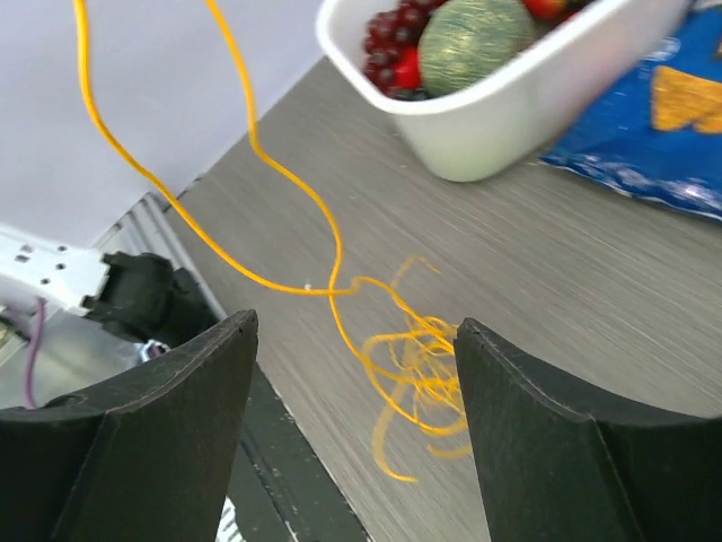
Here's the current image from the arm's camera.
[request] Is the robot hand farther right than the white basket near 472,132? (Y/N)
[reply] N.
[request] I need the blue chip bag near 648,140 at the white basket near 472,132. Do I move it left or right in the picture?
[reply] Left.
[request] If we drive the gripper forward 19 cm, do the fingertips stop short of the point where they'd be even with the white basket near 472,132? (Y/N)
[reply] Y.
